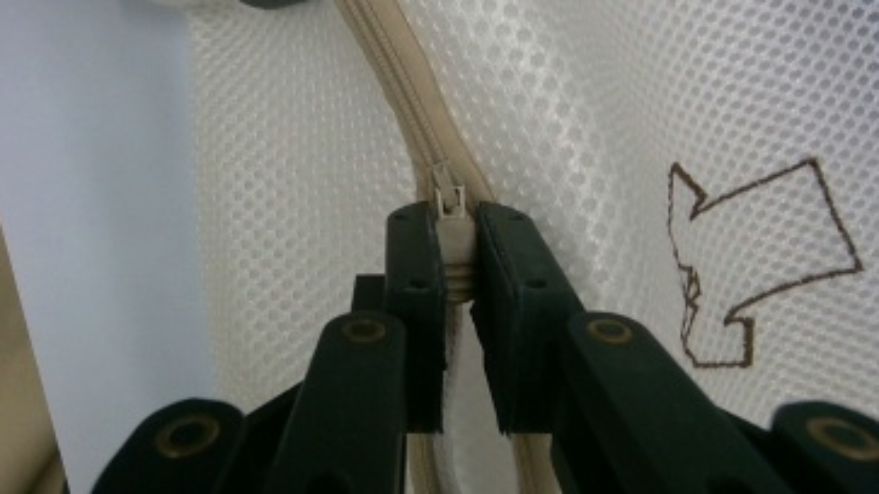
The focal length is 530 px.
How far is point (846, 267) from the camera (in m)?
0.150
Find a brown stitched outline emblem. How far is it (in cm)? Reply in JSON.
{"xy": [688, 274], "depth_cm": 15.3}
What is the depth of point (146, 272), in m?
0.158
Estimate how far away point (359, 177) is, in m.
0.145
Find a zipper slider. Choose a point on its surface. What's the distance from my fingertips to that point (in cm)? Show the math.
Where the fingertips would meet: pixel (449, 243), depth ≈ 11.2 cm
Zipper slider: pixel (456, 228), depth ≈ 9.6 cm
Forward = object depth - fingertip depth = 9.6 - 11.2 = -1.6 cm
Right of the fingertips ≈ 0.0 cm
Down from the fingertips ≈ -0.4 cm
Distance = sqrt(forward^2 + right^2 + down^2) = sqrt((-1.6)^2 + 0.0^2 + (-0.4)^2) = 1.6 cm
